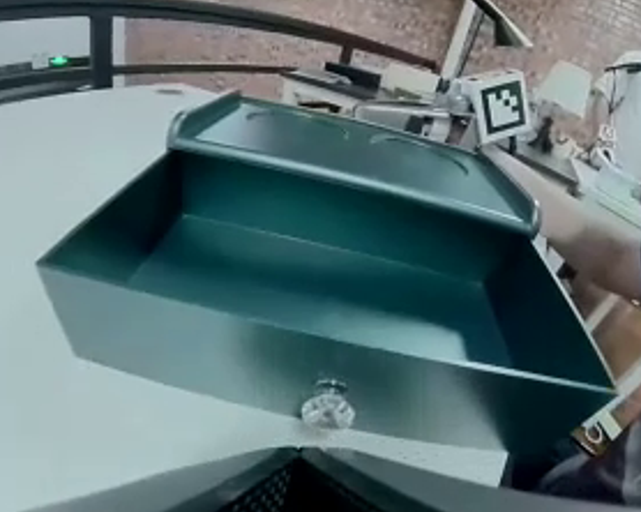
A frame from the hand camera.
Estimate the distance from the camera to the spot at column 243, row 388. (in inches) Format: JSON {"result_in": 5.9}
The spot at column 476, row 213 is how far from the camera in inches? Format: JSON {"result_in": 8.2}
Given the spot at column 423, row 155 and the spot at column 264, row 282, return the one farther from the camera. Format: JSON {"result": "spot at column 423, row 155"}
